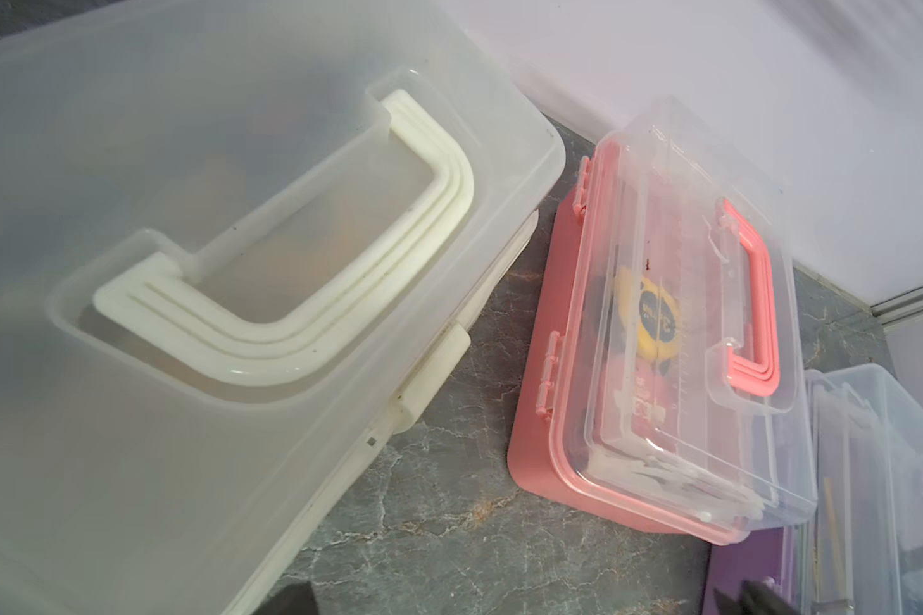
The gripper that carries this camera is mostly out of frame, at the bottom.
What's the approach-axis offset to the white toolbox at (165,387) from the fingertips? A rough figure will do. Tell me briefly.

0.04 meters from the fingertips.

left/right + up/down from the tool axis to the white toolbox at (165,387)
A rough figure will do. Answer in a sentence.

0.09 meters left and 0.03 meters up should do it.

